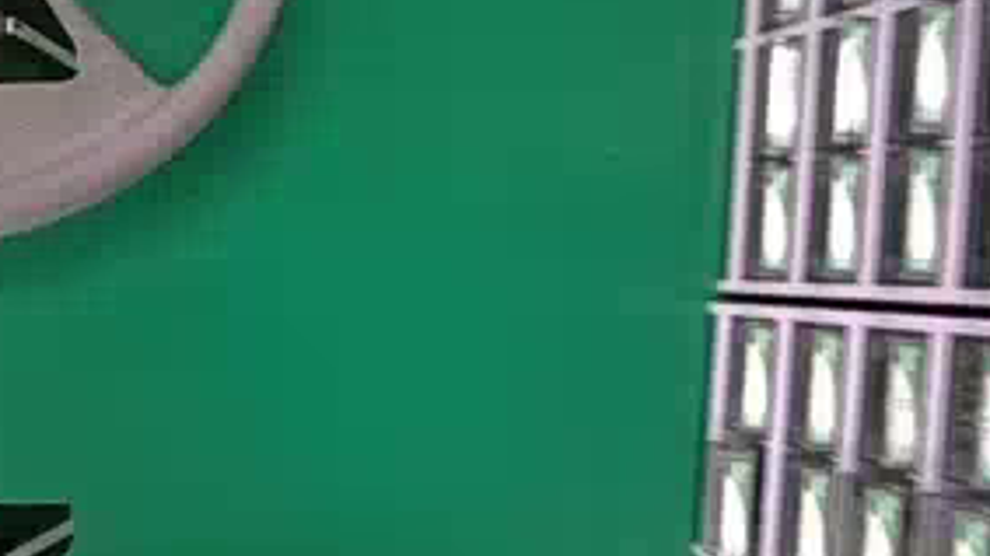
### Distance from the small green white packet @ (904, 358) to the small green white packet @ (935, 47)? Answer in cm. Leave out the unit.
16.4

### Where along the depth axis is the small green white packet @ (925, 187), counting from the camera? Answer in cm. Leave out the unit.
39.2

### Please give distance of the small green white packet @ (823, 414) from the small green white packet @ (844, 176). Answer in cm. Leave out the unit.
13.6

